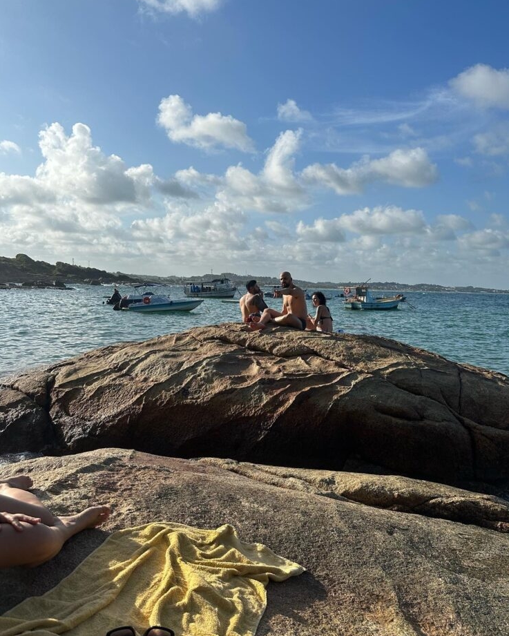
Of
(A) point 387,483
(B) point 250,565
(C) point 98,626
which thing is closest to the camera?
(C) point 98,626

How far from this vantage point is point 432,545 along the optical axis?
436 cm

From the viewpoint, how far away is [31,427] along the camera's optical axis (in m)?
8.46

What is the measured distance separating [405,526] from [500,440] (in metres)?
3.67

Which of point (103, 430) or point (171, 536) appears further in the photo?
point (103, 430)

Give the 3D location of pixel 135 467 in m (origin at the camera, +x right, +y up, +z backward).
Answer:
(-1.27, -1.60, -5.40)

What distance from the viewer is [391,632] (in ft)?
10.3

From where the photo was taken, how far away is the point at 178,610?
3.06 m

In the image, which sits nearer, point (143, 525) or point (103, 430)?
point (143, 525)

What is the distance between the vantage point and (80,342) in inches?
841

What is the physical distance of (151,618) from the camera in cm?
293

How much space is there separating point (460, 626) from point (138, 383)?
6.18m

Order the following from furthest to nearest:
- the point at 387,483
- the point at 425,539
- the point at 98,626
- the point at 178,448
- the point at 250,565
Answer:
the point at 178,448, the point at 387,483, the point at 425,539, the point at 250,565, the point at 98,626

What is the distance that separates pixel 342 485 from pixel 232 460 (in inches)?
58.5

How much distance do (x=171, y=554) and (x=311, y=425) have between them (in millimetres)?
4210

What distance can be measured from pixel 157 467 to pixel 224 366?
3.11 metres

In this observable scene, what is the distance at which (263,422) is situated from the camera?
7611mm

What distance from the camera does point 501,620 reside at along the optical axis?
3.40 metres

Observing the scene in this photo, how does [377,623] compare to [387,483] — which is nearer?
[377,623]

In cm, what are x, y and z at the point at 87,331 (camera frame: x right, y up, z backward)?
(-869, -69, -2640)

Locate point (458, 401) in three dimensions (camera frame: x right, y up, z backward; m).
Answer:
(3.13, -1.28, -7.82)

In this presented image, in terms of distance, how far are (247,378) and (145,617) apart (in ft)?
17.1

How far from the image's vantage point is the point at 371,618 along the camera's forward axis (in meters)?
3.28
